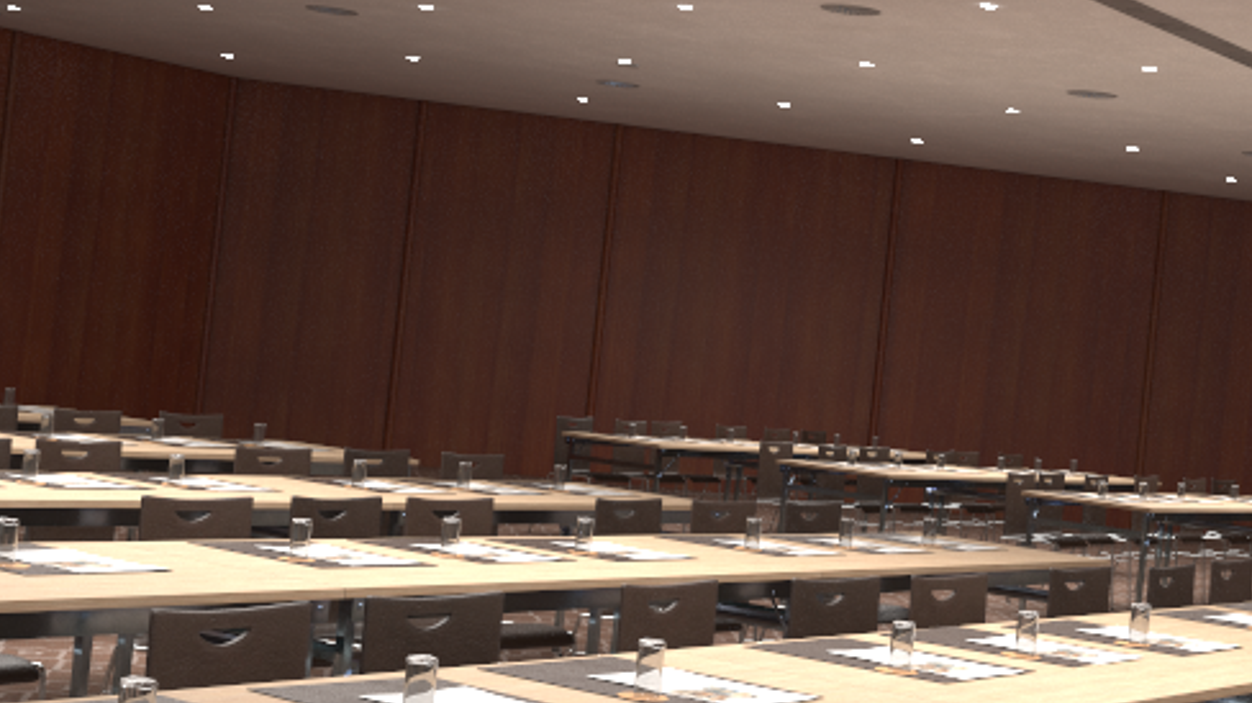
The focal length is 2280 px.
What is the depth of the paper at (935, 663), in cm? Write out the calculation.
Edge pixels: (831, 649), (1018, 676)
Physical size ≈ 46.1 cm
Size in the image = √((1018 − 831)² + (676 − 649)²) = 189 px
Distance = focal length × physical size / size in the image = 2280 × 46.1 / 189 = 556.1 cm
